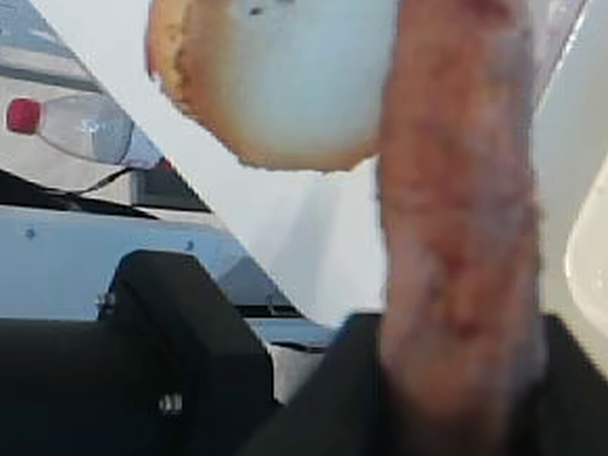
[INFO] estimated 3D distance, the surface at (118, 3) to the brown meat patty at (458, 151) (centimeters): 45.6
[INFO] the surface at (11, 189) depth (centimeters): 108.8
[INFO] sensor-to-surface at (410, 243) distance (centimeters): 9.7
[INFO] farther-by the surface at (341, 63) vs the surface at (446, 344) (centimeters): 18.5
